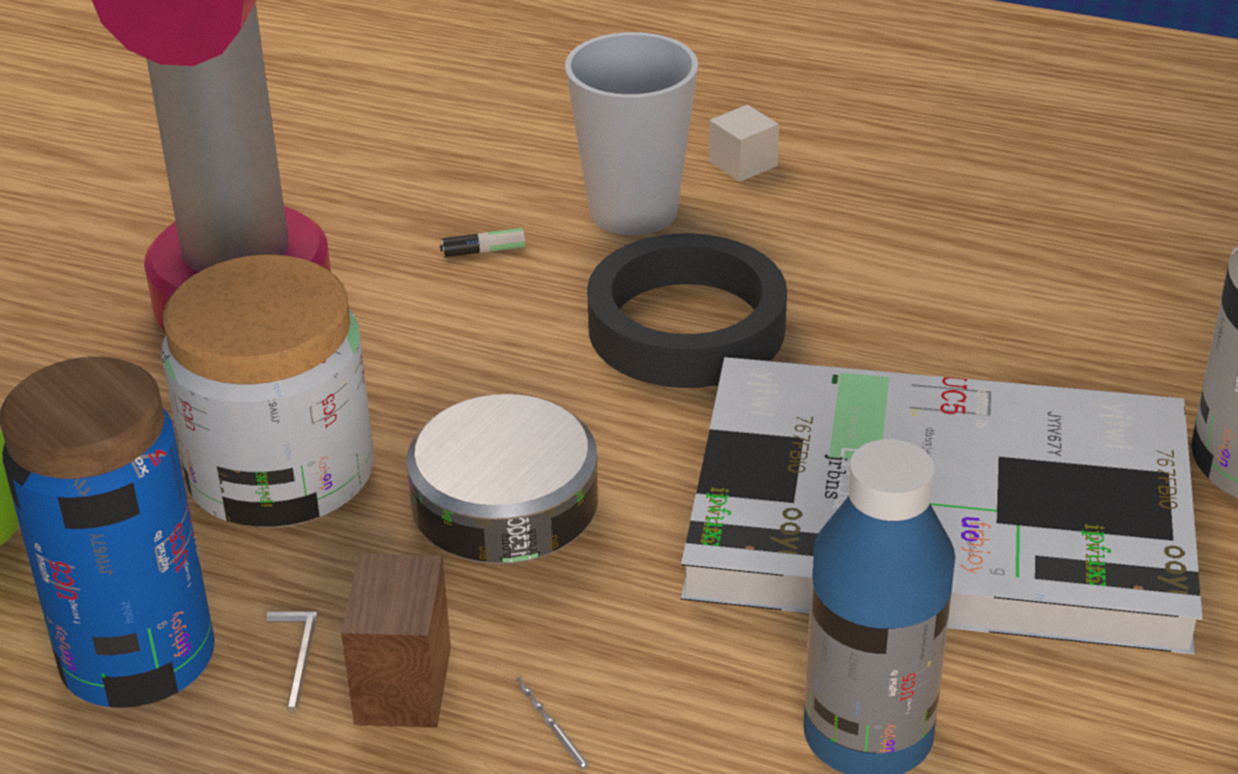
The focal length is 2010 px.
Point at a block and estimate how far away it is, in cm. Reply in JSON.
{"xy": [397, 640], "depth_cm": 78.3}
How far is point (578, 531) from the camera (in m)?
0.894
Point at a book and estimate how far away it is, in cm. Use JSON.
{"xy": [1008, 493], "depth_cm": 88.8}
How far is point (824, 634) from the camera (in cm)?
75.6
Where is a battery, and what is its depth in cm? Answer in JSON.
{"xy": [483, 242], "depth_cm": 107.4}
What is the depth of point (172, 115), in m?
0.954
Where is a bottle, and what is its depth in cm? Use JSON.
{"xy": [878, 616], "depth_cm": 73.4}
